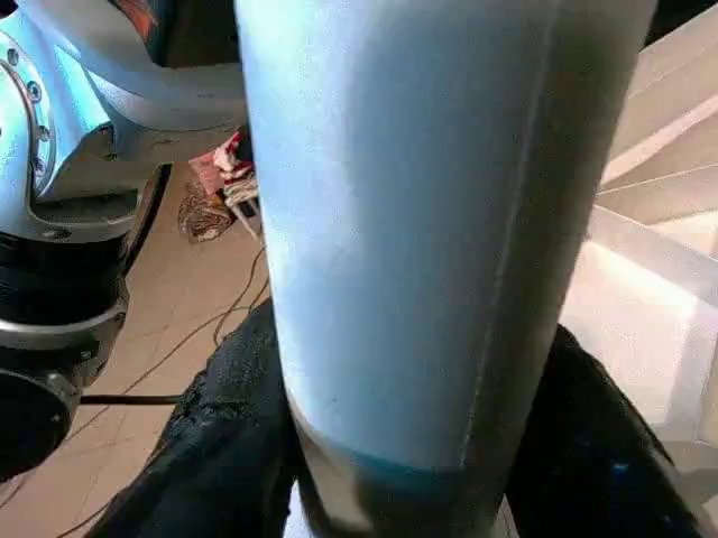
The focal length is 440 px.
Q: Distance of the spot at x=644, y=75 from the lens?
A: around 38.3 cm
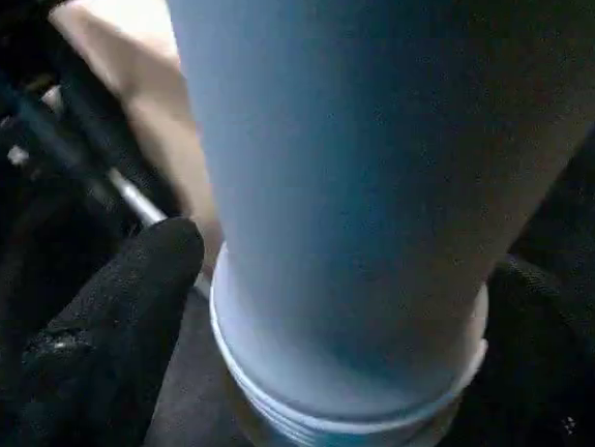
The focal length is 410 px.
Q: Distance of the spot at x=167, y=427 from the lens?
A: around 11.4 cm
